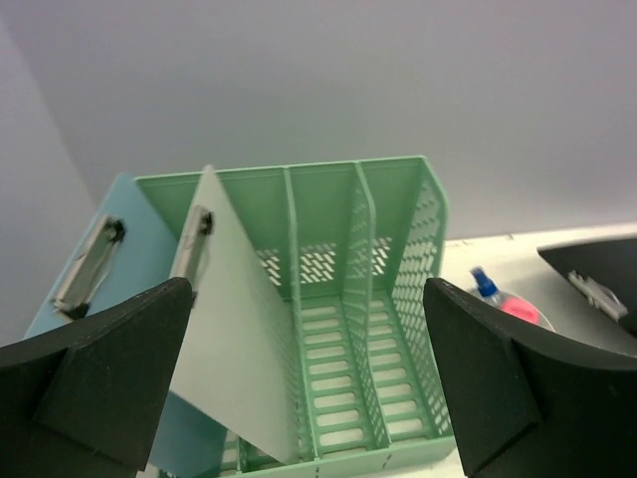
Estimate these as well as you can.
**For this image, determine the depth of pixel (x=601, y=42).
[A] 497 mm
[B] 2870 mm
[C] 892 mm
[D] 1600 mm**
A

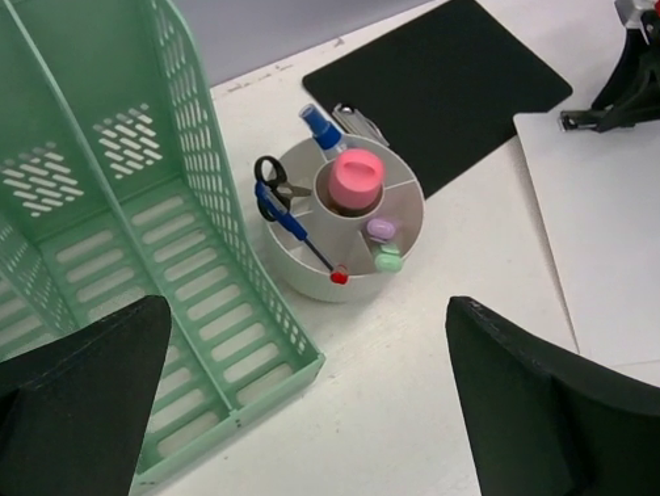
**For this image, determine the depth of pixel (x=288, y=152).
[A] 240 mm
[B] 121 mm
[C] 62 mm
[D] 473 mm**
D

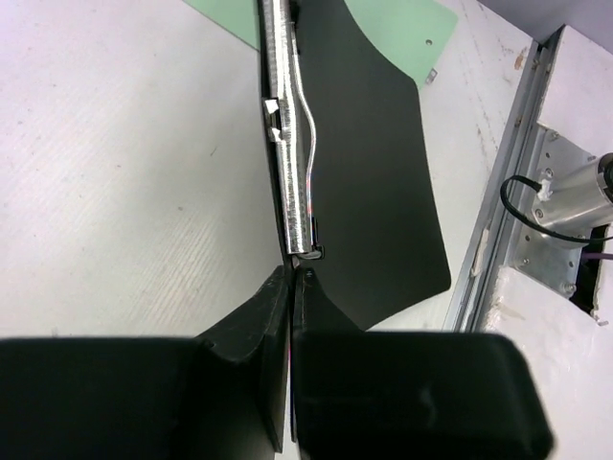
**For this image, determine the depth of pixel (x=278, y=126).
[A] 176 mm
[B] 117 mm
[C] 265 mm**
B

